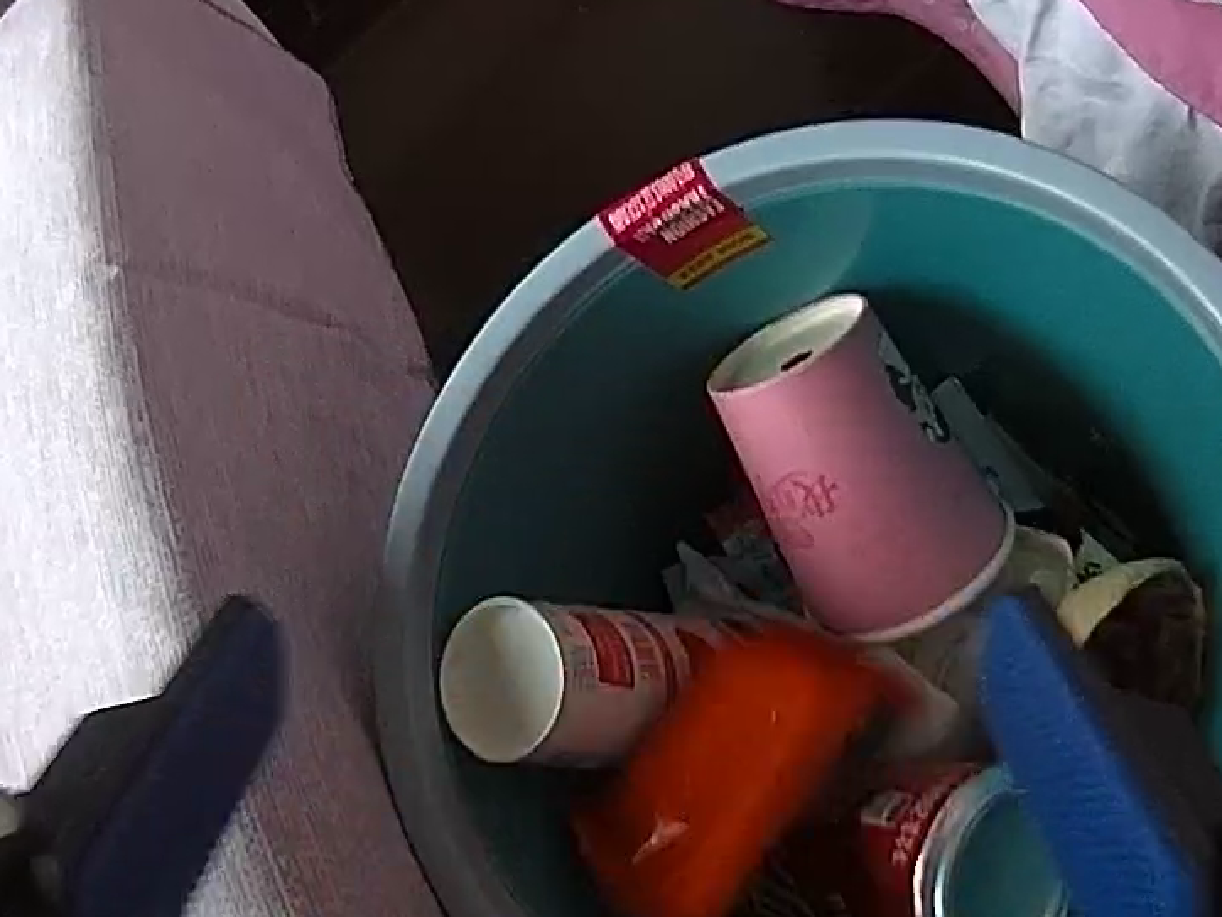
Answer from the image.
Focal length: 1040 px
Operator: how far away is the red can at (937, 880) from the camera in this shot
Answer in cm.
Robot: Approximately 20.4 centimetres.
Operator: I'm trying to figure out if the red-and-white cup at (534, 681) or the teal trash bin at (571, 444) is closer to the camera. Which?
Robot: That would be the red-and-white cup.
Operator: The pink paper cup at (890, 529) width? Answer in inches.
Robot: That'd be about 2.1 inches.
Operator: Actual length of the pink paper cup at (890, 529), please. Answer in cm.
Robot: It measures roughly 10.0 centimetres.
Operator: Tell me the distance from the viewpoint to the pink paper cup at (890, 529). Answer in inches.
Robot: Roughly 11.0 inches.
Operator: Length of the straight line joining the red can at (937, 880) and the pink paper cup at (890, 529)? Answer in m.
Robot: It comes to 0.102 metres.
